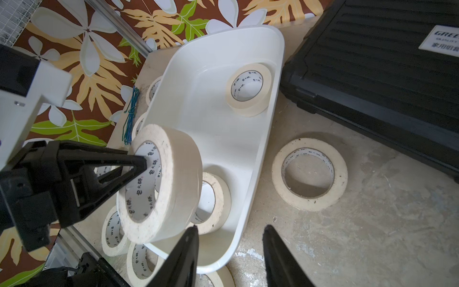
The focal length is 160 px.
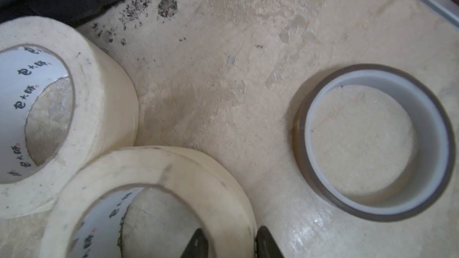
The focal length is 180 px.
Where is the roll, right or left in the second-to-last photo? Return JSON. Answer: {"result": "right"}
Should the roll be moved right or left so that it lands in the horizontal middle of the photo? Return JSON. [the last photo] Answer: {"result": "right"}
